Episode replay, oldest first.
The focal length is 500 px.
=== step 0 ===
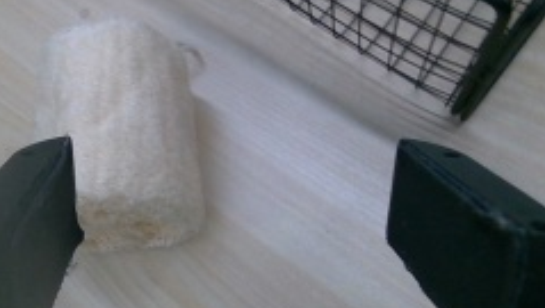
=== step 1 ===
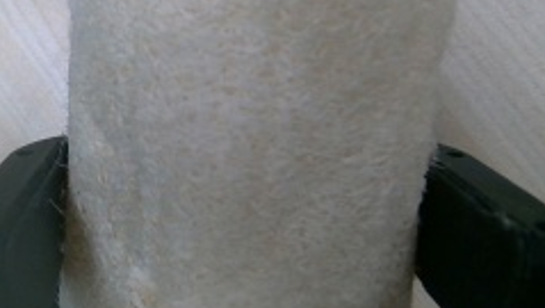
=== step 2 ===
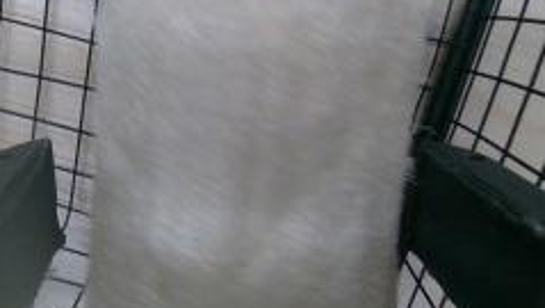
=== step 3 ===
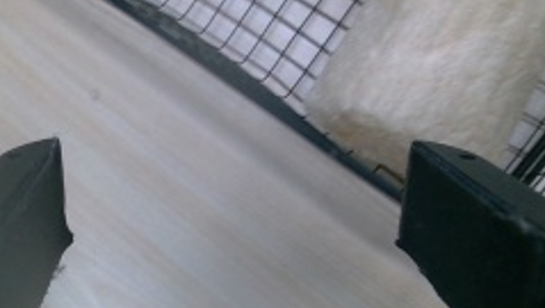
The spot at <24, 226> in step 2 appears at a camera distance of 8 cm.
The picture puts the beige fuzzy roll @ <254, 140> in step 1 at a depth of 7 cm.
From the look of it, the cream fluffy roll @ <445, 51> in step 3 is 16 cm from the camera.
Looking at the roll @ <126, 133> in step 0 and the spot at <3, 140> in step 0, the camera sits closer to the roll @ <126, 133> in step 0.
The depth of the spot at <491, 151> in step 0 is 20 cm.
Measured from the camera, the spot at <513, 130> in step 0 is 20 cm away.
